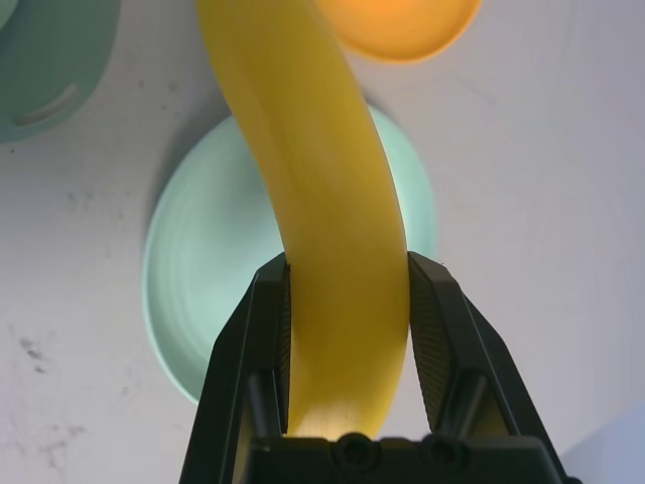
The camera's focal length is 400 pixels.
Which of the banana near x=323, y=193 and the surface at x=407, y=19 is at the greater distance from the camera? the surface at x=407, y=19
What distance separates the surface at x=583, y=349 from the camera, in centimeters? 43.6 centimeters
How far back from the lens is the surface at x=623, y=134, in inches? 15.0 inches
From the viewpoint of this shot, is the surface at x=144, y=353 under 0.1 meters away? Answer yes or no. no
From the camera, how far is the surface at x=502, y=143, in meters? 0.293 meters
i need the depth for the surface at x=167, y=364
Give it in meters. 0.205 meters
